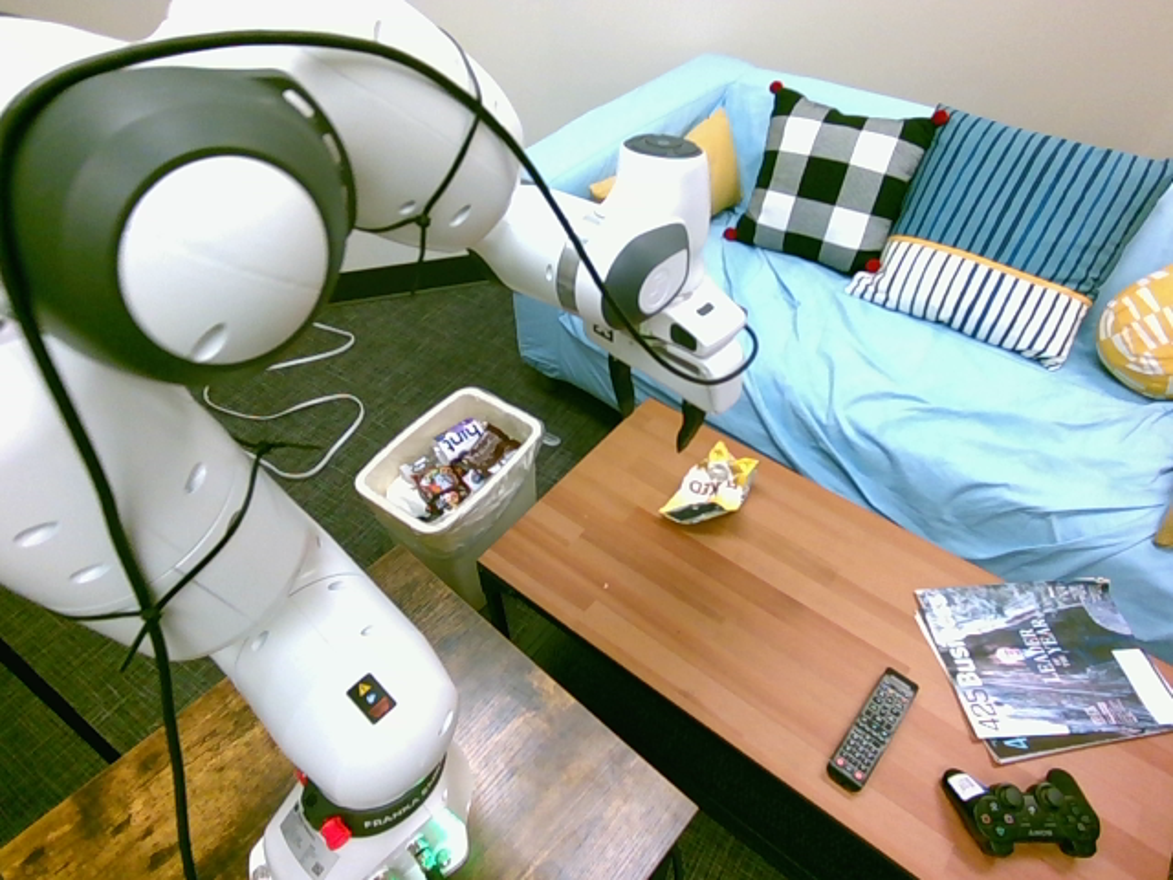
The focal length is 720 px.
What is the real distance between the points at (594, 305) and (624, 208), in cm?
8.2
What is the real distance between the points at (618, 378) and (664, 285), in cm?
24.7
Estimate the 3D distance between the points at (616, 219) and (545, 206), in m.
0.069
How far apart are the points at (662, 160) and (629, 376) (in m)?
0.292
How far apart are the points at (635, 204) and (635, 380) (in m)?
0.291
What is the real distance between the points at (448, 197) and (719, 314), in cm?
37.0
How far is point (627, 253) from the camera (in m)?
0.571
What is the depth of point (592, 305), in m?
0.595
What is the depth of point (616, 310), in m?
0.592
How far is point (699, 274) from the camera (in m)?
0.684
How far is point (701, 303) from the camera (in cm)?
69.5
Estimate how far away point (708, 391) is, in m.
0.726
